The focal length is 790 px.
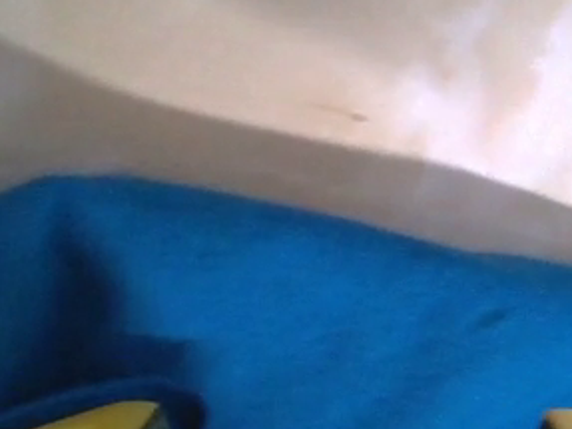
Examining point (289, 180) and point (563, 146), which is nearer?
point (289, 180)

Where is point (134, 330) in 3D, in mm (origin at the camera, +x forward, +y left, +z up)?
(99, 18, -14)

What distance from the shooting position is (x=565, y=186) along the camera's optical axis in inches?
5.80

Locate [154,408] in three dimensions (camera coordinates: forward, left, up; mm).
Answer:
(92, 15, -22)

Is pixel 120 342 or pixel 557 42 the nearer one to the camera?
pixel 120 342

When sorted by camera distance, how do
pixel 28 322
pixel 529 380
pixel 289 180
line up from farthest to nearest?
1. pixel 529 380
2. pixel 289 180
3. pixel 28 322

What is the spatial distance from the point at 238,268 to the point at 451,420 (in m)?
0.053

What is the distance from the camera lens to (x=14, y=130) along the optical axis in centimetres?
9.6

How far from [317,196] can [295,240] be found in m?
0.014

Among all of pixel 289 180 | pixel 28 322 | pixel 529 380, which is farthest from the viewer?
pixel 529 380

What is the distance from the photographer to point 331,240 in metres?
0.112

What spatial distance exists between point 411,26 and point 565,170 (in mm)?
49

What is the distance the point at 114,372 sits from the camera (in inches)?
3.96

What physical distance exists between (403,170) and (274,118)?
1.04 inches

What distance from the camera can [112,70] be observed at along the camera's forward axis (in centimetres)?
9.9

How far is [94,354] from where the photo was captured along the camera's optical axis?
9.9 cm

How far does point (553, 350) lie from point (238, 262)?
6.9cm

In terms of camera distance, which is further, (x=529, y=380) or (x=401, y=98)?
(x=529, y=380)

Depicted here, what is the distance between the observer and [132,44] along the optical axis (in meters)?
0.099

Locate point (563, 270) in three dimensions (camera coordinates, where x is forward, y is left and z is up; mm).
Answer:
(145, -52, -10)

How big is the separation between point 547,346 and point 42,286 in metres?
0.090

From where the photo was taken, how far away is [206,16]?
0.102 meters

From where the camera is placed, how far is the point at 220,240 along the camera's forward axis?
0.340 ft
